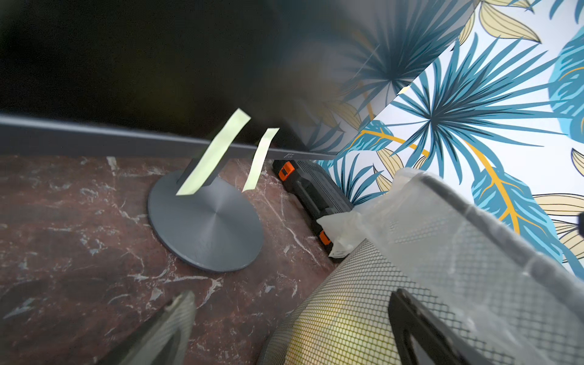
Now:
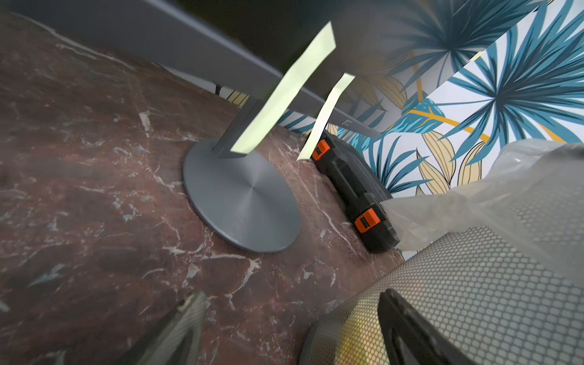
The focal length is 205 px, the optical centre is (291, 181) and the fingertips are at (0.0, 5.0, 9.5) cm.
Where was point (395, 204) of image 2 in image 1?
[326, 221]
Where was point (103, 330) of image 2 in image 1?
[70, 351]
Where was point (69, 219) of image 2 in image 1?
[38, 258]
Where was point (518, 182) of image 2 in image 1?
[389, 202]
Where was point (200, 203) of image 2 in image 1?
[164, 233]
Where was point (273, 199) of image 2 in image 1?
[236, 222]
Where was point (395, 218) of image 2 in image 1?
[328, 233]
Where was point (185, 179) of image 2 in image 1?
[150, 211]
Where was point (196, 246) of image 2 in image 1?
[160, 272]
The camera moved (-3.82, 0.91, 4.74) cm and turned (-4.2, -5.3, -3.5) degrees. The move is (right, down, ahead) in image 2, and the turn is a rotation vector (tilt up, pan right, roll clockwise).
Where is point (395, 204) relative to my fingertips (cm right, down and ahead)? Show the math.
In image 1: (326, 221)
Lens distortion: small
With the camera's turn undone = (326, 221) rotated by (4.2, 5.3, 3.5) degrees = (343, 209)
Disparity in x = 343 - 395 = -52 px
Pixels from centre = 343 - 291 = 52 px
Depth = (focal length · move right - pixels from centre · move ahead) / disparity = (205 · (-3.82) - 52 · 4.74) / (-52) = (-783.1 - 246.48) / (-52) = -1029.58 / (-52) = 19.8 cm
Right of the camera = (x - centre x) · depth / focal length = (395 - 291) · 19.8 / 205 = 10.0 cm
Down from the camera = (y - centre y) · depth / focal length = (204 - 181) · 19.8 / 205 = 2.2 cm
Offset = (right, down, depth) - fingertips = (10.0, 2.2, 19.8) - (0.0, 5.0, 9.5) = (10.0, -2.8, 10.3) cm
Between the fingers? no
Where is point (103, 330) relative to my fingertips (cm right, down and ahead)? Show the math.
In image 1: (70, 351)
Lens distortion: small
With the camera's turn undone = (70, 351) rotated by (4.2, 5.3, 3.5) degrees = (109, 303)
Disparity in y = 303 - 330 = -27 px
Pixels from centre = 303 - 181 = 122 px
Depth = (focal length · move down - pixels from centre · move ahead) / disparity = (205 · 0.91 - 122 · 4.74) / (-27) = (186.55 - 578.28) / (-27) = -391.73 / (-27) = 14.5 cm
Right of the camera ≈ -13.4 cm
Down from the camera ≈ 9.9 cm
Offset = (right, down, depth) - fingertips = (-13.4, 9.9, 14.5) - (0.0, 5.0, 9.5) = (-13.4, 4.9, 5.0) cm
Between the fingers? no
